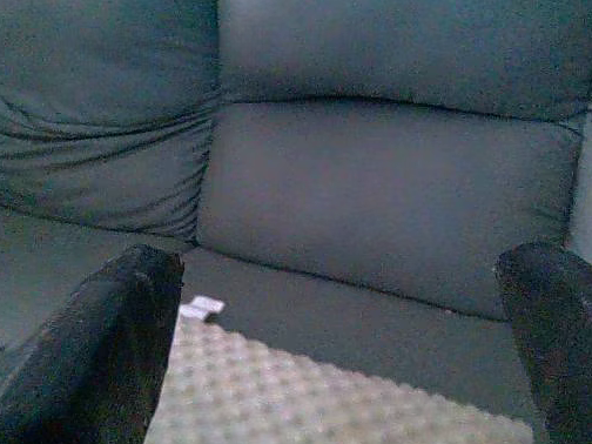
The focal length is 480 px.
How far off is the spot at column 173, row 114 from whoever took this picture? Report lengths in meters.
Roughly 0.821 m from the viewpoint.

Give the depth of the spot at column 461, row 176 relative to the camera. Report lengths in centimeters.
I'd say 62.9 cm.

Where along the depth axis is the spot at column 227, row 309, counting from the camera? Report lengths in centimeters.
The camera is 63.8 cm from the spot at column 227, row 309.

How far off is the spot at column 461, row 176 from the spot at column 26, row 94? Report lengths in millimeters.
759 mm

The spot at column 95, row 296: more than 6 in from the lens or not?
no

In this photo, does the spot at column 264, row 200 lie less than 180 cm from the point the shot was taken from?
yes

